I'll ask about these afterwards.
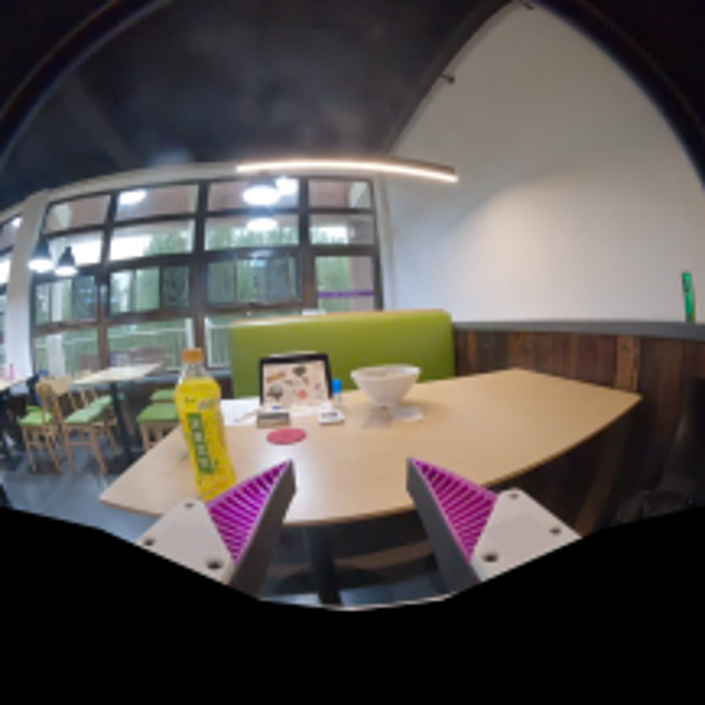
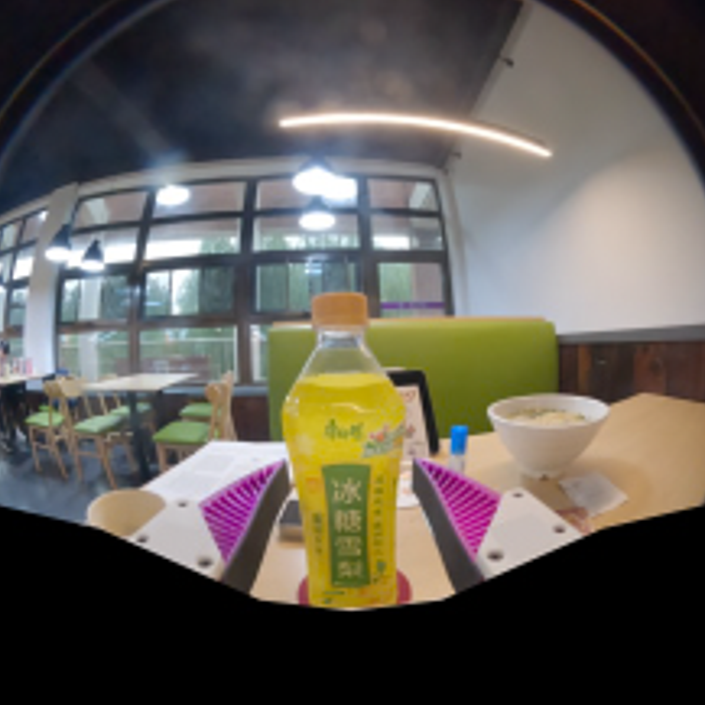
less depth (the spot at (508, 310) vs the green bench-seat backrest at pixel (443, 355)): The green bench-seat backrest at pixel (443, 355).
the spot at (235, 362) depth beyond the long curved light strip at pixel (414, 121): 7 feet.
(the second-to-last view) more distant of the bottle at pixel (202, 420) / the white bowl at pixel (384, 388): The white bowl.
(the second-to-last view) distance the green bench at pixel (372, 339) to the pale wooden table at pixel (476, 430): 4 feet.
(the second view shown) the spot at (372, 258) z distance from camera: 9 feet.
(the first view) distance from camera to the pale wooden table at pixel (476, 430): 2 feet.
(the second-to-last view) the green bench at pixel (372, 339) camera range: 5 feet.
